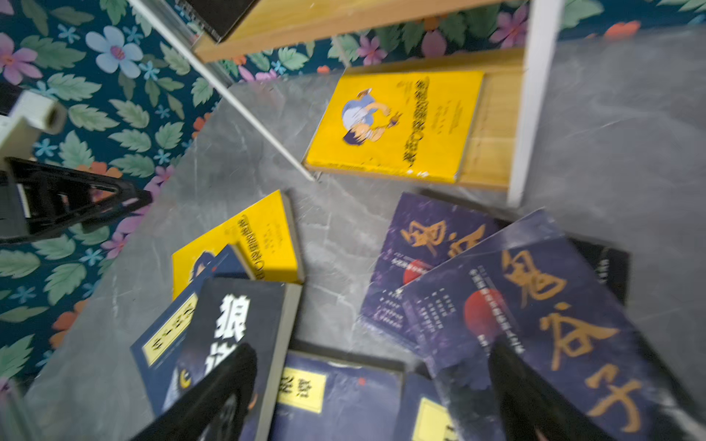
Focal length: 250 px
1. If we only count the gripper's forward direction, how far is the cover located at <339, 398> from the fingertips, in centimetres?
7.9 cm ahead.
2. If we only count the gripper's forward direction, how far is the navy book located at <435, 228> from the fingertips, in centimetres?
17.0 cm ahead.
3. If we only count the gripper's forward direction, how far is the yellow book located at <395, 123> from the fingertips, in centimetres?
26.8 cm ahead.
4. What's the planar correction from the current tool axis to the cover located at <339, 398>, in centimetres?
The in-plane displacement from the gripper axis to the cover located at <339, 398> amounts to 2.7 cm left and 17.4 cm down.
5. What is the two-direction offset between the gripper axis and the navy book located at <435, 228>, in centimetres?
It's 7.4 cm right and 4.8 cm down in the gripper's frame.
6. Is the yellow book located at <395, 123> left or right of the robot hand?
Right.
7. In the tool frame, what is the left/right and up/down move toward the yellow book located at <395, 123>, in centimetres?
It's 3.8 cm right and 4.0 cm up.
